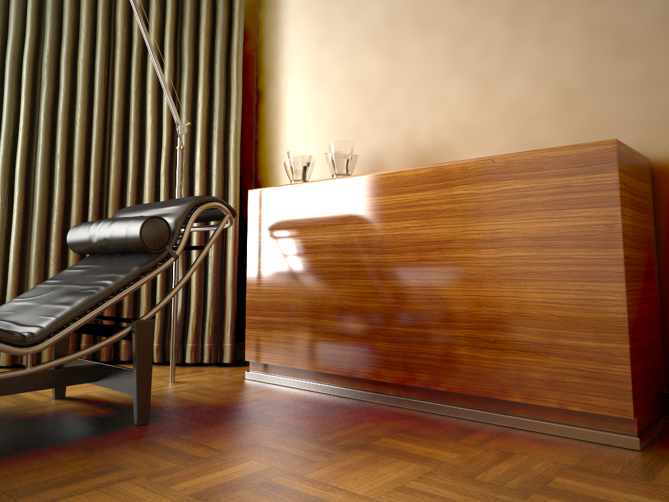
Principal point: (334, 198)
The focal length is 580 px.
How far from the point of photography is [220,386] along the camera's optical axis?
2540 mm

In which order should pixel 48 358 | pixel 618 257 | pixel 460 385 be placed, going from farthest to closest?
pixel 48 358 > pixel 460 385 > pixel 618 257

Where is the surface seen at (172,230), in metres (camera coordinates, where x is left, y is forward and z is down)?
(0.60, 2.12, 0.12)

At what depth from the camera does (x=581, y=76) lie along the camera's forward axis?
225 cm

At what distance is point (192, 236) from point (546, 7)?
2089 mm

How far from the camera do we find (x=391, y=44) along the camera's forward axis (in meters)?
2.88

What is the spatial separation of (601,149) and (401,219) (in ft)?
2.47

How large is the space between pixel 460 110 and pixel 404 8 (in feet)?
2.09

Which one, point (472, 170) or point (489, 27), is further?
point (489, 27)

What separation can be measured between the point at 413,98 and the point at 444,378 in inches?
52.4

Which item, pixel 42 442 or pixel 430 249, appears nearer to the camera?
pixel 42 442

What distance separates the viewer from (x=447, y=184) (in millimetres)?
2092

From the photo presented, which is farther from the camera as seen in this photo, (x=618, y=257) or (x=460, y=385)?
(x=460, y=385)

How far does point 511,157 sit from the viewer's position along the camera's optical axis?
1.94 metres

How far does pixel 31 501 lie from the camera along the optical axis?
4.18ft

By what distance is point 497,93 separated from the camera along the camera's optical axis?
248cm

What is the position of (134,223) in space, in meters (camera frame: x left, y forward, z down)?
(0.71, 2.04, 0.09)

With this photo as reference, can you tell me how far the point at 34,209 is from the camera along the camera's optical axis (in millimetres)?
3113

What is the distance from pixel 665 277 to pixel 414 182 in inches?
36.5

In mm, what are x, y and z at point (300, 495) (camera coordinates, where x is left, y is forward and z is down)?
(78, 1306, 670)

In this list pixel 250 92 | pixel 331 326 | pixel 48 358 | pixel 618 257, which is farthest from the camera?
pixel 250 92

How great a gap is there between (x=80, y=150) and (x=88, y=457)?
2027 millimetres

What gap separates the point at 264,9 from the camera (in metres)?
3.55
